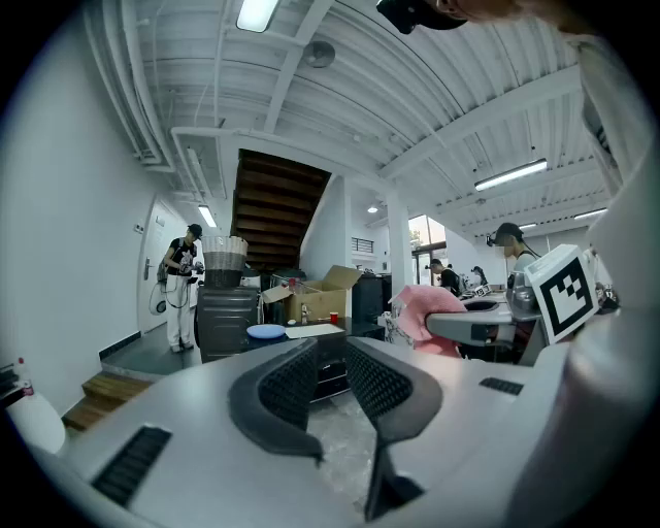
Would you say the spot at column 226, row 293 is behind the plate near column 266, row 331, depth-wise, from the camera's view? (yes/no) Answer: Yes.
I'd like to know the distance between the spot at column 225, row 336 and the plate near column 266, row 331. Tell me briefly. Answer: Close to 0.54 m.
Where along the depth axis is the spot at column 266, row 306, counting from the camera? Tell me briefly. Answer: 2.45 m, roughly.
